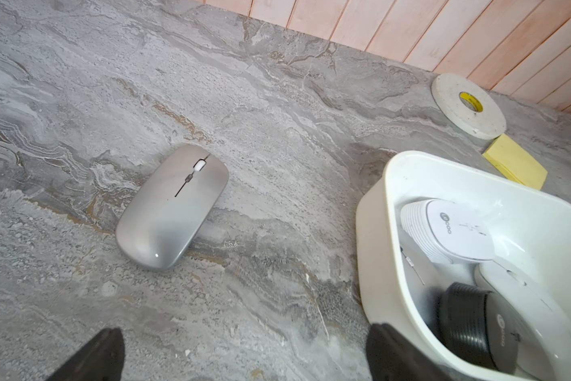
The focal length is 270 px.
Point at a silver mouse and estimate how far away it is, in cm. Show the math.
Pixel: (167, 210)
Endpoints: (134, 260), (206, 151)
Size in the image = √((206 - 134)² + (260 - 151)²) = 131 px
True size ≈ 10.4 cm
Distance = focal length × true size / size in the image = 270 × 10.4 / 131 = 21.4 cm
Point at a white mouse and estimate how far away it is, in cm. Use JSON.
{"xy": [549, 338], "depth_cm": 22.5}
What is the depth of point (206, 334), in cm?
19.5
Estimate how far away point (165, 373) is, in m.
0.178
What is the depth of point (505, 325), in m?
0.204
